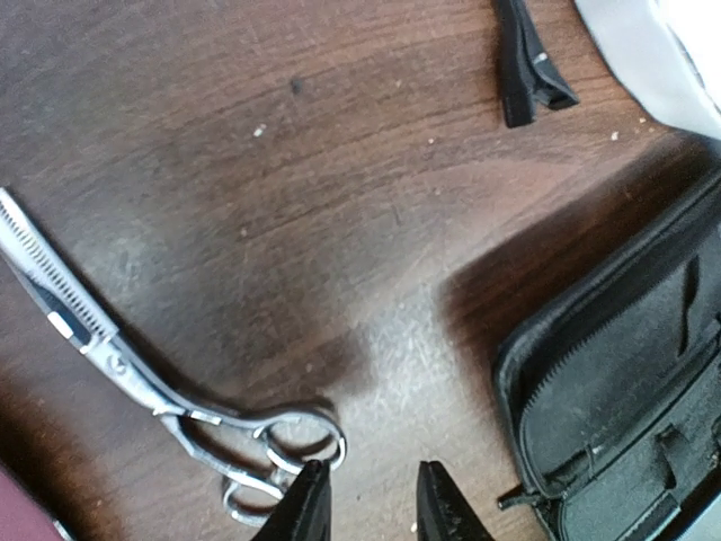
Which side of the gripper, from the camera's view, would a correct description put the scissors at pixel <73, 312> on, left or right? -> Left
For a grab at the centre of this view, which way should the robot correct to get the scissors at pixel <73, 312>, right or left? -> Left
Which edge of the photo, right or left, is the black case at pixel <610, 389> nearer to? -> Right
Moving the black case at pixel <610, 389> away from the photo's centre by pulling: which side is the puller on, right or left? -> Right
